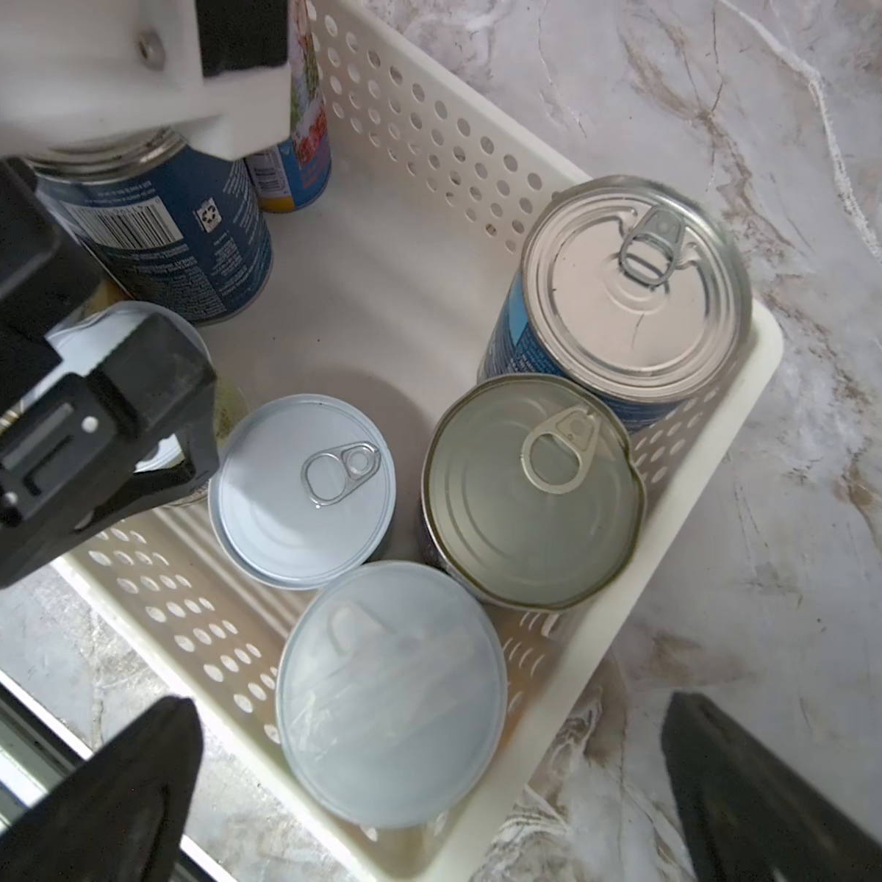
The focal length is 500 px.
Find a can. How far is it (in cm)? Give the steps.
Position in the image: (629, 304)
Edges: (520, 263), (742, 342)
Apparent span = √((742 - 520)² + (342 - 263)²) = 236 px
Physical span ≈ 8.4 cm
Distance from the camera = focal length × physical span / apparent span = 500 × 8.4 / 236 = 17.8 cm
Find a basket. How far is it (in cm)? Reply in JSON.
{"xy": [374, 314], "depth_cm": 28.8}
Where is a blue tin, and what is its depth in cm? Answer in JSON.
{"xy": [159, 206], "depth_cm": 19.9}
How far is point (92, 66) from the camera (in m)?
0.114
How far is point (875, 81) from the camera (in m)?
0.369
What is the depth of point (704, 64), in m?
0.361
